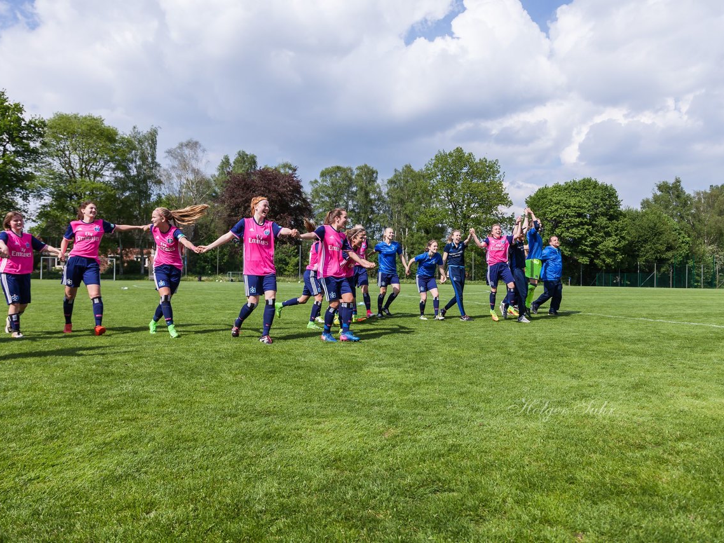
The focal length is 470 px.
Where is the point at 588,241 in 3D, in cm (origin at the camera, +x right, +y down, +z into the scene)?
(2549, -334, 5314)

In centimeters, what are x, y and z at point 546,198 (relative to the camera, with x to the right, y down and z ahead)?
(2303, -911, 5890)

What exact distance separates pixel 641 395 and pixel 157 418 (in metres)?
4.12

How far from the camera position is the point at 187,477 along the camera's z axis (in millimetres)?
2547

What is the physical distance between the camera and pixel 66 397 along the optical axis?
401cm

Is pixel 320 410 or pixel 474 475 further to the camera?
pixel 320 410

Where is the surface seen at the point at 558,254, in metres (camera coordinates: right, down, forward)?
(4.90, -0.42, 11.77)

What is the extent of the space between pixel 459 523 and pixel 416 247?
5829cm

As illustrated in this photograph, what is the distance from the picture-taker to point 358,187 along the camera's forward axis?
68.9m

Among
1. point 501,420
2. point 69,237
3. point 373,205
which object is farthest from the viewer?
point 373,205

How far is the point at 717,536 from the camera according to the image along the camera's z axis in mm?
2022

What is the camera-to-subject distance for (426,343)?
7.34 metres

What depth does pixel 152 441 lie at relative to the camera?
10.0ft

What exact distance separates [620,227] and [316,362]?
187 ft

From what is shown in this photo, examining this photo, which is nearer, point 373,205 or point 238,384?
point 238,384

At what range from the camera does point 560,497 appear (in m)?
2.35

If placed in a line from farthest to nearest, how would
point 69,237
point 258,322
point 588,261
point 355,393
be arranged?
point 588,261 → point 258,322 → point 69,237 → point 355,393

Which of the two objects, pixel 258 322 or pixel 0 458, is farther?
pixel 258 322

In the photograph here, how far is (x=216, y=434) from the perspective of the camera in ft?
10.5

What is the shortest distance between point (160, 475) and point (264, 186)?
46.2 metres

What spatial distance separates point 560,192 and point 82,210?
2253 inches

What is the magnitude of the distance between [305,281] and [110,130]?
46521mm

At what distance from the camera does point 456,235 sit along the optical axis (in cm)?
1060
